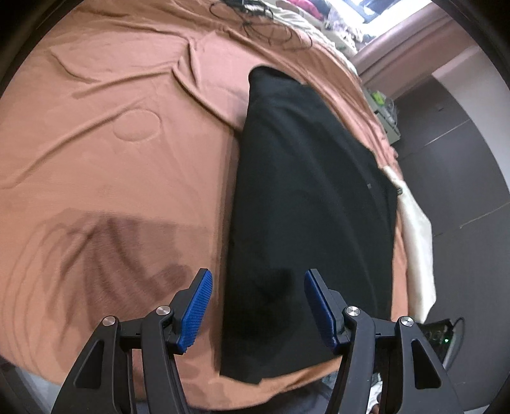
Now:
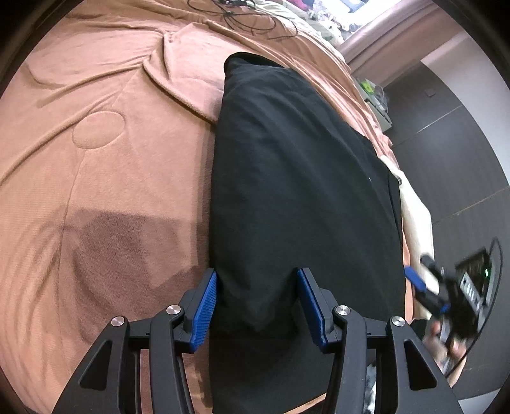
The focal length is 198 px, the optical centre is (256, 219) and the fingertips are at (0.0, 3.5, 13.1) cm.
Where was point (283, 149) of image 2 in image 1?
[297, 155]
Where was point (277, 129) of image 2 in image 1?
[293, 137]
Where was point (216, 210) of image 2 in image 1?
[238, 209]
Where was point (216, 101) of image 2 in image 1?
[239, 110]
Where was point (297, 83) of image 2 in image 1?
[312, 97]
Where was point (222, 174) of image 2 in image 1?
[245, 176]
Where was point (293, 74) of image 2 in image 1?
[308, 88]
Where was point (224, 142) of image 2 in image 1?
[249, 147]
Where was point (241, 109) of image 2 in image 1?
[263, 118]
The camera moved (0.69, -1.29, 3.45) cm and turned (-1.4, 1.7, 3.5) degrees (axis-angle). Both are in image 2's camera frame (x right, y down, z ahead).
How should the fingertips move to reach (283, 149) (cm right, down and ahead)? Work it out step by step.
In image 1: (297, 155)
Lens distortion: small
Without the rotation = (297, 155) rotated by (1.4, -1.7, -3.5) degrees = (287, 148)
Disparity in x = 287 − 283 = 4 px, too small to triangulate
Depth ≈ 12.5 cm
Right of the camera ≈ 1.8 cm
Down from the camera ≈ -4.7 cm
From the fingertips = (right, down, depth) − fingertips = (1.8, -4.7, 12.5) − (0.0, 3.5, 13.1) = (1.8, -8.2, -0.6) cm
Between the fingers? no
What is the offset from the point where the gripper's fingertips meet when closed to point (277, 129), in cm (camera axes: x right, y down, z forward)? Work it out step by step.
In image 1: (293, 137)
Lens distortion: small
Without the rotation = (293, 137) rotated by (1.4, -1.7, -3.5) degrees = (282, 130)
Disparity in x = 282 − 277 = 5 px, too small to triangulate
Depth ≈ 12.7 cm
Right of the camera ≈ 1.5 cm
Down from the camera ≈ -6.3 cm
From the fingertips = (right, down, depth) − fingertips = (1.5, -6.3, 12.7) − (0.0, 3.5, 13.1) = (1.5, -9.8, -0.4) cm
Between the fingers? no
